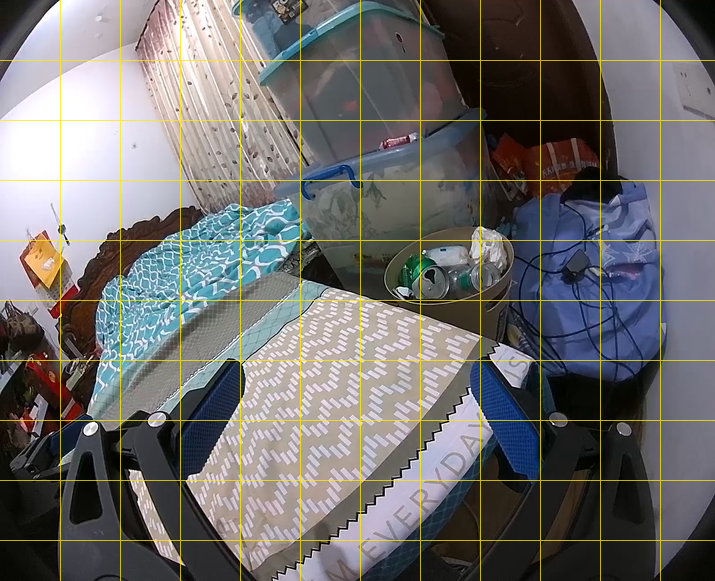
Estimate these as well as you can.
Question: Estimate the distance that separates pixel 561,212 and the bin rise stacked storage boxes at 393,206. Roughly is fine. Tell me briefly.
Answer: That's roughly 512 millimetres.

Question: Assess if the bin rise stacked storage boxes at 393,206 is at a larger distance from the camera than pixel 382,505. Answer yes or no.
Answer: Yes.

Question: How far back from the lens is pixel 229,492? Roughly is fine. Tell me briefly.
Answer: Somewhere near 200 millimetres.

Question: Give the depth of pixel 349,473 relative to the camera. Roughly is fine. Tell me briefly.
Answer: That's 195 millimetres.

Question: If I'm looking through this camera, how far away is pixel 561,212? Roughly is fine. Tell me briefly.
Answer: Close to 601 millimetres.

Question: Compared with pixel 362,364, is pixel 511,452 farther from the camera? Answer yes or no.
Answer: No.

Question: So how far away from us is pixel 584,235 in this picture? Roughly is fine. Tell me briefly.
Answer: 527 millimetres.

